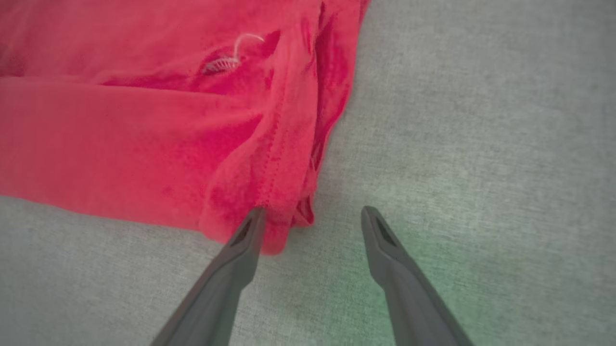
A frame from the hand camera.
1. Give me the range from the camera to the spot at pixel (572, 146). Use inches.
about 4.5 in
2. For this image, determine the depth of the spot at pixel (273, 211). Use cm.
about 11.0 cm
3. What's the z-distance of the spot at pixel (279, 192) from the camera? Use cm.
about 10.8 cm
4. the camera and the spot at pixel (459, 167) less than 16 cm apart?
yes
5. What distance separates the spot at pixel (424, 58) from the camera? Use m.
about 0.134 m
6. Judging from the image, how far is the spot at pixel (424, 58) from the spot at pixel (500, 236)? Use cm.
about 10.2 cm
